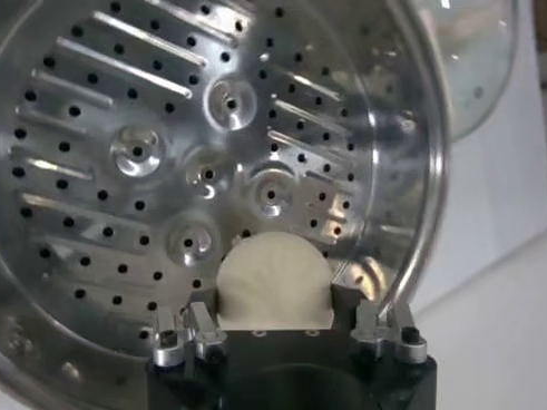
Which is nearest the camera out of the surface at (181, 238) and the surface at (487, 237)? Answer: surface at (181, 238)
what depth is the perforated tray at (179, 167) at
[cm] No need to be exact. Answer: 25
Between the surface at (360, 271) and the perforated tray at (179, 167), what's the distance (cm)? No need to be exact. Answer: 16
